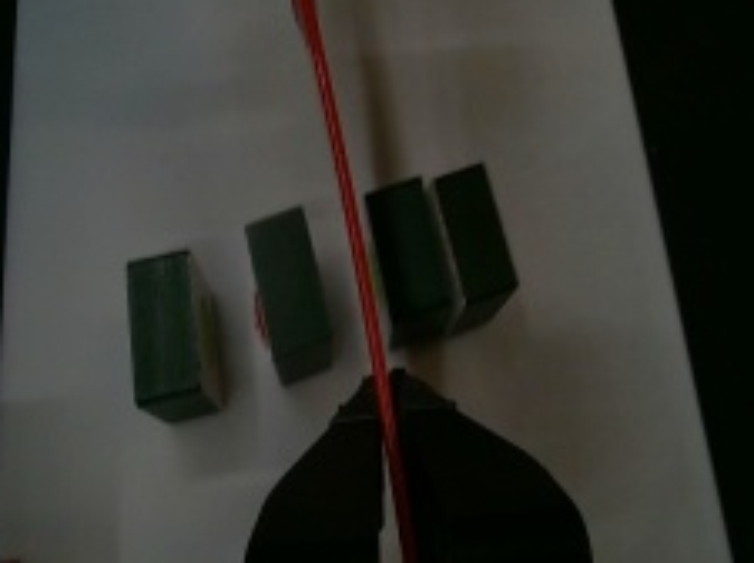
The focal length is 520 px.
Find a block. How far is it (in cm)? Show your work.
Location: (286, 266)
Endpoints: (263, 302), (318, 289)
Span in pixels = √((318 − 263)² + (302 − 289)²) = 57 px
True span ≈ 1.8 cm
Distance = focal length × true span ÷ span in pixels = 520 × 1.8 ÷ 57 = 16.4 cm
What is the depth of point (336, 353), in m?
0.191
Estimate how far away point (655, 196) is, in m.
0.211
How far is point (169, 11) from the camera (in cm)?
22.1
